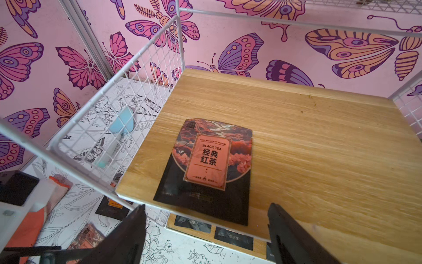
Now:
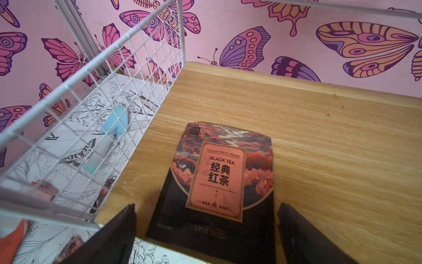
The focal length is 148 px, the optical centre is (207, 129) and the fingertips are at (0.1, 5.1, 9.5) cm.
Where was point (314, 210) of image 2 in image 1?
[281, 183]
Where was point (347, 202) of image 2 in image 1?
[307, 177]
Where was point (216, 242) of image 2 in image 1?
[205, 204]
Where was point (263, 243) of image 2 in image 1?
[240, 205]
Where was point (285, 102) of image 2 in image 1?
[267, 102]
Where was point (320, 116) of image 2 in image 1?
[295, 112]
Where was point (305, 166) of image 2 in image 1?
[277, 152]
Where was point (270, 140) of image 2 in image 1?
[251, 132]
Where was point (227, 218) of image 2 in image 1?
[213, 188]
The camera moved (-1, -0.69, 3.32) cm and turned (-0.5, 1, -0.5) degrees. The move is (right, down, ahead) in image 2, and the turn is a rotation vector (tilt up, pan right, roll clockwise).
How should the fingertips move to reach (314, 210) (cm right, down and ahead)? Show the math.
Same point in image 1: (281, 183)
Lens distortion: small
Without the rotation = (281, 183) rotated by (0.5, -1, 0.5) degrees = (277, 182)
Parallax in x = 277 - 314 = -37 px
Pixels from centre = 277 - 207 = 70 px
Depth = (focal length × move right - pixels from centre × move ahead) / parallax = (148 × (-1) - 70 × 3.32) / (-37) = (-148 - 232.4) / (-37) = -380.4 / (-37) = 10.3 cm
Right of the camera ≈ 7.5 cm
Down from the camera ≈ 5.2 cm
From the fingertips = (right, down, depth) - fingertips = (7.5, 5.2, 10.3) - (0.1, 5.1, 9.5) = (7.4, 0.1, 0.8) cm
Between the fingers? no
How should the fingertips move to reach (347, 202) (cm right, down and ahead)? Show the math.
Same point in image 1: (307, 177)
Lens distortion: small
Without the rotation = (307, 177) rotated by (0.5, -1, 0.5) degrees = (303, 176)
Parallax in x = 303 - 347 = -44 px
Pixels from centre = 303 - 207 = 96 px
Depth = (focal length × move right - pixels from centre × move ahead) / parallax = (148 × (-1) - 96 × 3.32) / (-44) = (-148 - 318.72) / (-44) = -466.72 / (-44) = 10.6 cm
Right of the camera ≈ 10.0 cm
Down from the camera ≈ 4.9 cm
From the fingertips = (right, down, depth) - fingertips = (10.0, 4.9, 10.6) - (0.1, 5.1, 9.5) = (9.9, -0.2, 1.1) cm
Between the fingers? no
